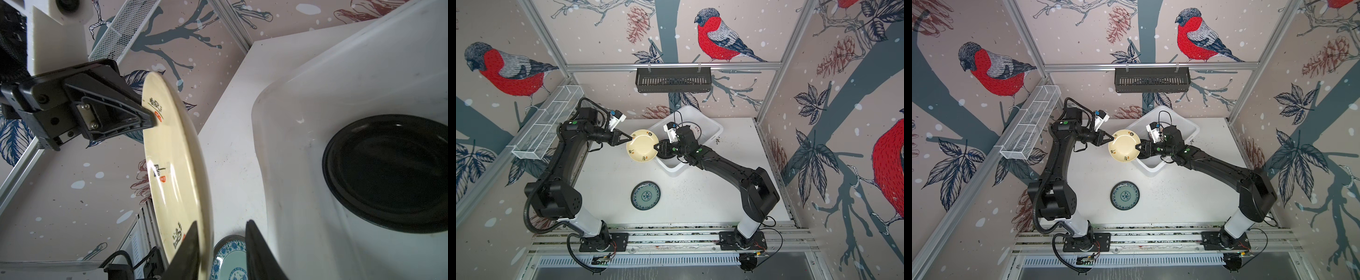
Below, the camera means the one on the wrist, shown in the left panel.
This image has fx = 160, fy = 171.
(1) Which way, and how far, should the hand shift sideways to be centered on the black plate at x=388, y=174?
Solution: right: 22.8 cm
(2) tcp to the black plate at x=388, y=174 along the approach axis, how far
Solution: 10.7 cm
